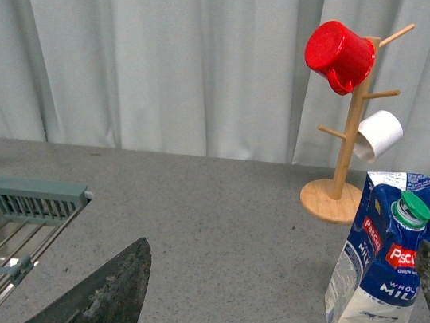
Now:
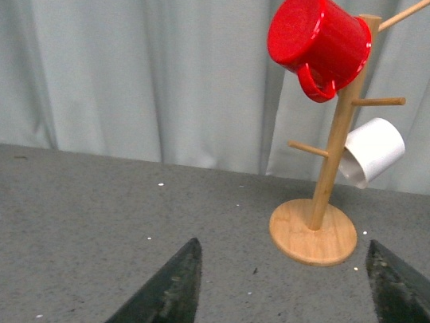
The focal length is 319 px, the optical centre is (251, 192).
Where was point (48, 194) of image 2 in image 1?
[125, 179]
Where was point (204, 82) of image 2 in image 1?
[244, 90]
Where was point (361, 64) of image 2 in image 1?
[369, 70]
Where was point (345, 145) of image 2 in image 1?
[358, 130]
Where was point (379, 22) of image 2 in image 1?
[379, 41]
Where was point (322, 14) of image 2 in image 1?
[343, 37]
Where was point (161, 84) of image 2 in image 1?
[209, 93]
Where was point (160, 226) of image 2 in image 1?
[216, 200]
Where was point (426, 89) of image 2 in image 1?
[418, 90]
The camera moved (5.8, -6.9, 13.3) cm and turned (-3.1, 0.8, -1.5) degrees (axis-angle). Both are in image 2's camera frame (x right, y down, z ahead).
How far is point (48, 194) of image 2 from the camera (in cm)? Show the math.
In image 1: (125, 179)
Lens distortion: small
Corrected for the turn = (125, 179) rotated by (3.1, -0.8, 1.5) degrees = (120, 158)
Parallax in x = 120 - 48 = 72 px
Pixels from centre = 120 - 251 = -131 px
Depth = (focal length * move right - pixels from centre * move ahead) / parallax = (319 * 5.8 - (-131) * 13.3) / 72 = (1850.2 - (-1742.3)) / 72 = 3592.5 / 72 = 49.9 cm
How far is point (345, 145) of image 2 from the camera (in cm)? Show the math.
In image 1: (358, 130)
Lens distortion: small
Corrected for the turn = (358, 130) rotated by (3.1, -0.8, 1.5) degrees = (356, 115)
Parallax in y = 115 - 145 = -30 px
Pixels from centre = 115 - 192 = -77 px
Depth = (focal length * move down - pixels from centre * move ahead) / parallax = (319 * (-6.9) - (-77) * 13.3) / (-30) = (-2201.1 - (-1024.1)) / (-30) = -1177 / (-30) = 39.2 cm
